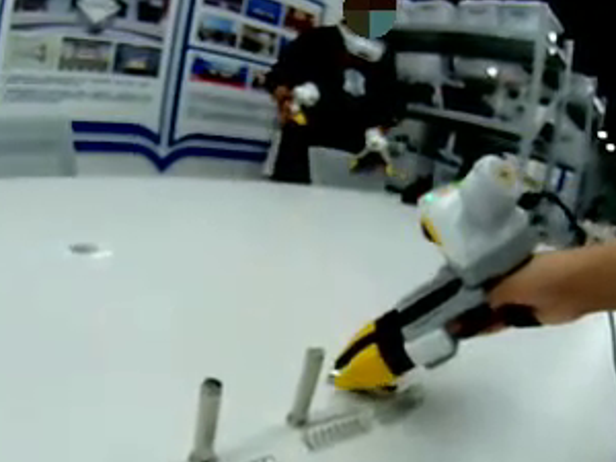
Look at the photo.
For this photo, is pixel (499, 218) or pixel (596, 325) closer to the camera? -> pixel (499, 218)
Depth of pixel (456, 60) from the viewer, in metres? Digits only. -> 3.61
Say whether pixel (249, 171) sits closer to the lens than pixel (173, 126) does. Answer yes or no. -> no
